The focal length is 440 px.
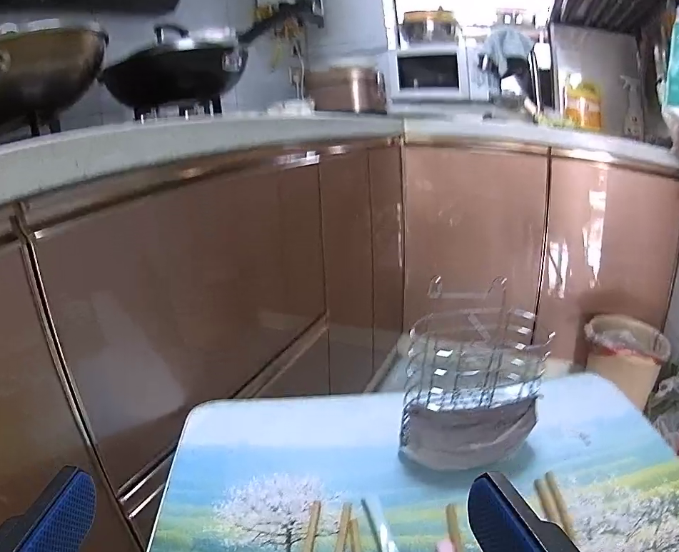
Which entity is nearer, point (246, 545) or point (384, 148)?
point (246, 545)

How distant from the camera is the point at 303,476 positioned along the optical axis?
39.6 cm

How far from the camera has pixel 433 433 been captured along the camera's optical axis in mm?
380

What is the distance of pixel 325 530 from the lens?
0.333 meters

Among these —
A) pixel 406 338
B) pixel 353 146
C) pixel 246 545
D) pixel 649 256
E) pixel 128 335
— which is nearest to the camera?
pixel 246 545

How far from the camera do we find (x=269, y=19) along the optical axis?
69.9 centimetres

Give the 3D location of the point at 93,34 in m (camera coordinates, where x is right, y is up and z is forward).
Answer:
(-0.321, 0.354, 0.477)

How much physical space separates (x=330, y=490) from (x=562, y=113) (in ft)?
5.437

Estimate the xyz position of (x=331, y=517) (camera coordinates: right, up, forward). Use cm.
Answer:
(-0.2, -21.1, 34.7)

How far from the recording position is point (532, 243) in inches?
47.75

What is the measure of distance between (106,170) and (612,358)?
1.154 meters

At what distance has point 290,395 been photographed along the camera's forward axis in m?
0.760

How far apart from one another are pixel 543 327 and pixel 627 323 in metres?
0.280

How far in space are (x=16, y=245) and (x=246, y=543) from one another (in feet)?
1.041

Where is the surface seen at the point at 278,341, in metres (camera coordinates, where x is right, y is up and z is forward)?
(-0.097, -0.106, 0.700)

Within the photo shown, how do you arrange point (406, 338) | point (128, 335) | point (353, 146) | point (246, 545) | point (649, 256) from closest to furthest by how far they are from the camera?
point (246, 545)
point (128, 335)
point (353, 146)
point (649, 256)
point (406, 338)

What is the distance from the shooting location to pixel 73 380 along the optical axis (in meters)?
0.345

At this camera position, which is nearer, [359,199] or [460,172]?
[359,199]

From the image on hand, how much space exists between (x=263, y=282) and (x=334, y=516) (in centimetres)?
37.4

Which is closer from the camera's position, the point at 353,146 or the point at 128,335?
the point at 128,335

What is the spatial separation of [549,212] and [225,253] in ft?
3.226

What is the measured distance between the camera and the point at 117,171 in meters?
0.371

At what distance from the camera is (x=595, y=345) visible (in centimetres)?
103.1
